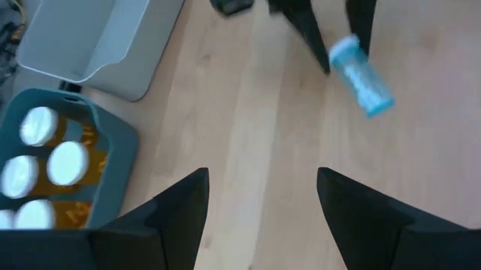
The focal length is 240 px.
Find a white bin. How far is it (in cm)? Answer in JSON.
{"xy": [94, 41], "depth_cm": 35.9}
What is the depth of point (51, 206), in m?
0.246
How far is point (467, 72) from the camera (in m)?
0.214
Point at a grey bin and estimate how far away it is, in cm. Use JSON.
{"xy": [119, 137], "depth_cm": 26.2}
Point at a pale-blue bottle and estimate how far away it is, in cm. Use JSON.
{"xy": [348, 58], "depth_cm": 19.1}
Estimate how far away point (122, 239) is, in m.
0.044
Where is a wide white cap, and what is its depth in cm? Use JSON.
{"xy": [19, 175], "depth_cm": 26.0}
